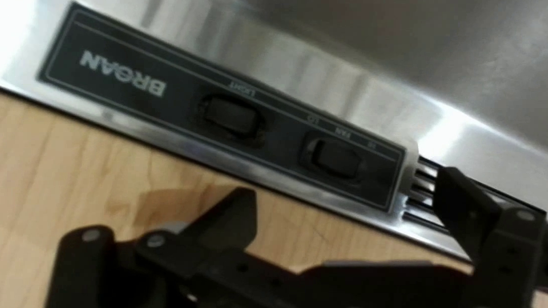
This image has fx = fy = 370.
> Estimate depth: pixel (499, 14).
125 millimetres
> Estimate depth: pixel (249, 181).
147 millimetres
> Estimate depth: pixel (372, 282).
92 millimetres
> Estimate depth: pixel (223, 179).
143 millimetres
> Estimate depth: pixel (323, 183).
154 millimetres
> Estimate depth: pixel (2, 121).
122 millimetres
